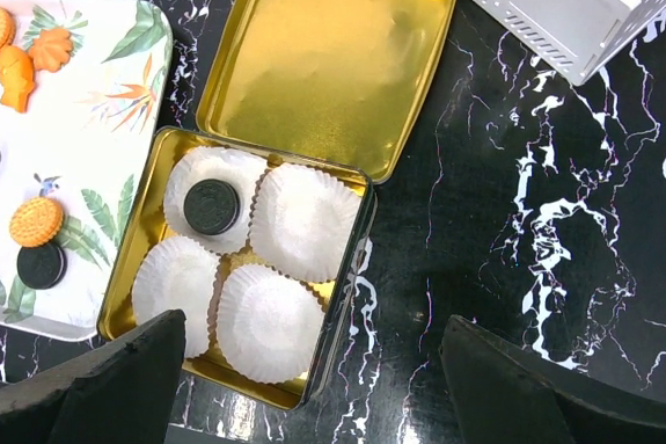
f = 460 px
Which way does the black cookie seen at (x=212, y=199) slide in the picture if it's pulled toward the orange cookie seen at (x=37, y=219), right or left? Answer in JSON. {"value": "left"}
In a photo editor, should I drag the orange cookie seen at (x=37, y=219) left or right to bring it horizontally closer to the black cookie seen at (x=212, y=199)? Answer in JSON. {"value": "right"}
